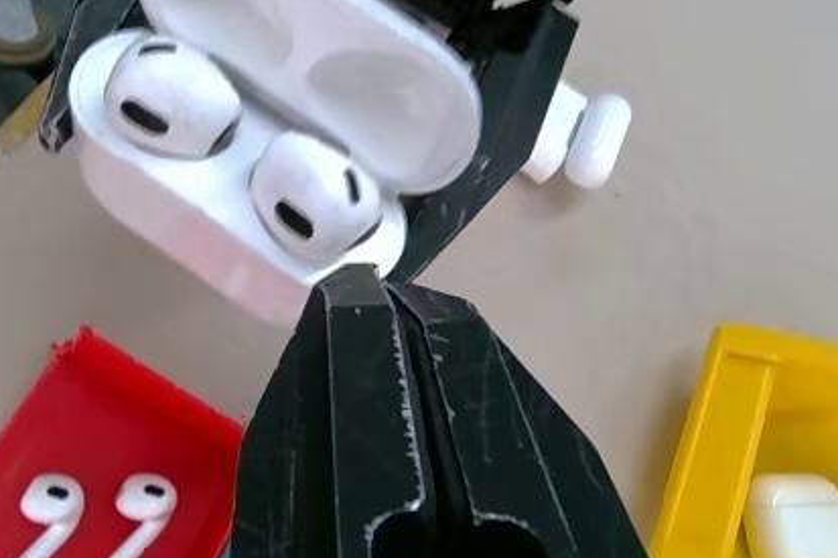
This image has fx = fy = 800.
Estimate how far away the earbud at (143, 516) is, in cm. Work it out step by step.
Physical size ~ 2.4 cm
Edges: (139, 556), (149, 473)
Size in the image = sqrt((149 - 139)**2 + (556 - 473)**2) = 84 px
Distance from the camera = focal length * physical size / size in the image = 800 * 2.4 / 84 = 22.9 cm
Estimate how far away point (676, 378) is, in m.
0.352
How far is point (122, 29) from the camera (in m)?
0.112
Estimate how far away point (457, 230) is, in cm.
12.3
